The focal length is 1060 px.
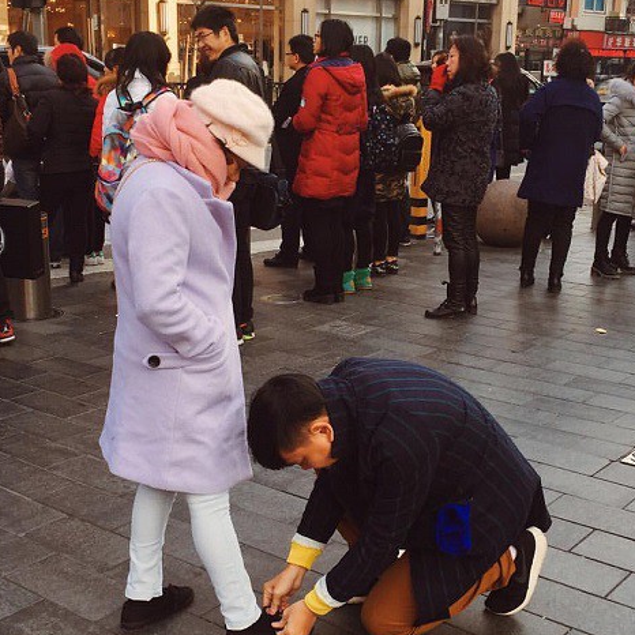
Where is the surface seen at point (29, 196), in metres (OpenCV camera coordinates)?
(-2.32, -0.97, 8.52)

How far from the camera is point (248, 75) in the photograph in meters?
6.17

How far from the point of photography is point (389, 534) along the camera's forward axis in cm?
292

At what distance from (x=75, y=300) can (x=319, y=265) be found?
5.98ft

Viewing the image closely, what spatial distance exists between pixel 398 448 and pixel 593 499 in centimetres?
195

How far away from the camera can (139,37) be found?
20.5 feet

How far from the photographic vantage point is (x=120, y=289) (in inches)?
122

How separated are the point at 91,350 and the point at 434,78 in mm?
3388

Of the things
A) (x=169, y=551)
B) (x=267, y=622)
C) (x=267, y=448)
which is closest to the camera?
(x=267, y=448)

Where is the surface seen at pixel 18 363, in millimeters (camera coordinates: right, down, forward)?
(-1779, 272, 6272)

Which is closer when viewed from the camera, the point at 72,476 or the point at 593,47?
the point at 72,476

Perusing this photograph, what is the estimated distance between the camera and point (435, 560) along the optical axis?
321cm

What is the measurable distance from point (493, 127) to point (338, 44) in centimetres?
123

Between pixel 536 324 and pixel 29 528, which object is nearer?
pixel 29 528

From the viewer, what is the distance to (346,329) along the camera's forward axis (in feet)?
23.6

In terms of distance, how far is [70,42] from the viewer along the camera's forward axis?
28.6 ft

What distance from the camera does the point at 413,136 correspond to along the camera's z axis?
8062 millimetres

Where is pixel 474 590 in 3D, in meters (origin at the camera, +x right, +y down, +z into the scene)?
(0.50, 0.86, 3.33)

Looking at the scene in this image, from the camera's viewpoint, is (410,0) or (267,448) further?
(410,0)

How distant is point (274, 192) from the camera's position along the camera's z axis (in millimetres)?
5049

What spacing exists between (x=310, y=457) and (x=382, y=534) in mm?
333

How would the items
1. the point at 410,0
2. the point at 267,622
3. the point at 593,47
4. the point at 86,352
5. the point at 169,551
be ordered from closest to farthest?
the point at 267,622, the point at 169,551, the point at 86,352, the point at 410,0, the point at 593,47

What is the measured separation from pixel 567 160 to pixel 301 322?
2.50 m
